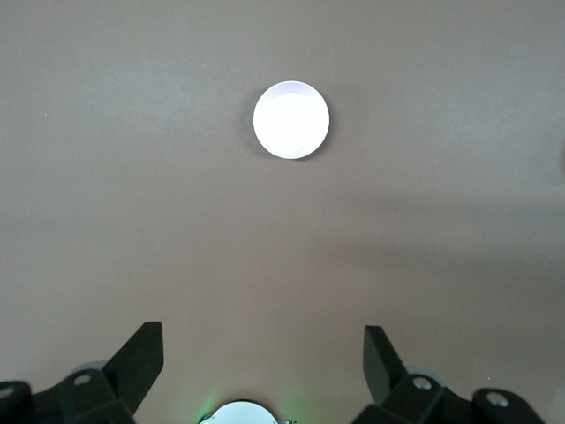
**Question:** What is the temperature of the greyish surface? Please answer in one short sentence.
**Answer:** The temperature of the surface cannot be determined from the photo.

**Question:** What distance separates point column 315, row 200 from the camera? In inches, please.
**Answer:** 24.1 inches.

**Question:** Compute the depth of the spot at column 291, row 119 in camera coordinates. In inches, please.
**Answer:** 22.9 inches.

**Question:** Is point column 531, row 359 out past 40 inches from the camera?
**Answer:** No.

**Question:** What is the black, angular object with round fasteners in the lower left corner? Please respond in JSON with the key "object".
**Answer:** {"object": "gripper finger"}

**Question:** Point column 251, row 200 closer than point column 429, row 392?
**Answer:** No.

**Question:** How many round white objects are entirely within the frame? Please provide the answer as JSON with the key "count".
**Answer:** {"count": 1}

